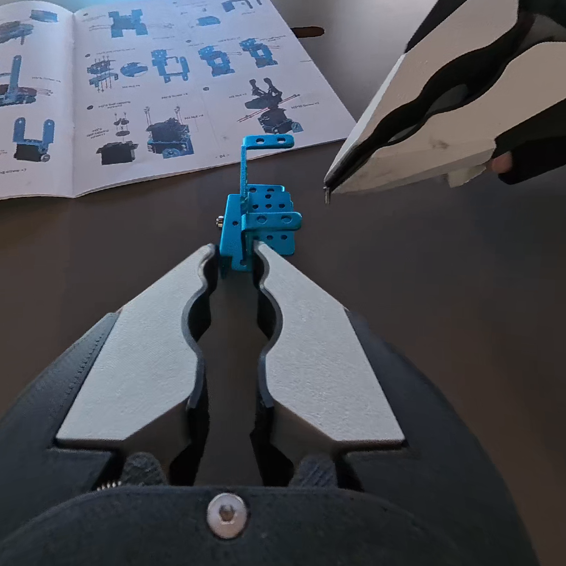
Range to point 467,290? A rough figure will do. 8 inches
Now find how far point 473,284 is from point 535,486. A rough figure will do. 4 inches
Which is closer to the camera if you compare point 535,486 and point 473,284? point 535,486
